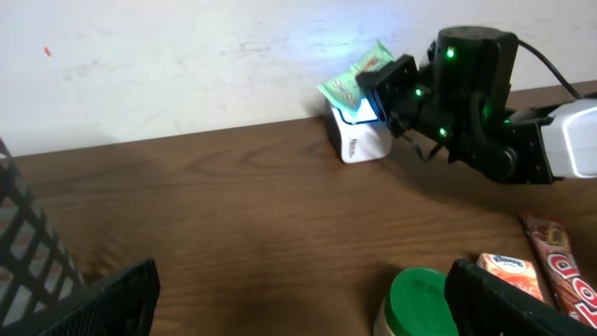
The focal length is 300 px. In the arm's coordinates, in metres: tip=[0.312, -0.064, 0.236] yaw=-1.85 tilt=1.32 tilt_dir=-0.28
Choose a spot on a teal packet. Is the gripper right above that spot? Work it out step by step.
Teal packet: pixel (340, 90)
Spot straight below the gripper: below the image
Error right in the image ≈ 0.064 m
Error up in the image ≈ 0.380 m
Image right, in the arm's axes = (cos(yaw), sin(yaw)) = (cos(-1.85), sin(-1.85)) = (-0.276, -0.961)
Image up, in the arm's axes = (-sin(yaw), cos(yaw)) = (0.961, -0.276)
Move = error right · image right + error up · image up = 0.064 · (-0.276, -0.961) + 0.380 · (0.961, -0.276) = (0.348, -0.166) m
Target = tip + move = (0.312, -0.064) + (0.348, -0.166) = (0.660, -0.230) m
Distance to move = √(0.348² + (-0.166)²) = 0.386 m
Lined up (within 0.02 m)? 0.386 ≥ 0.02, so no
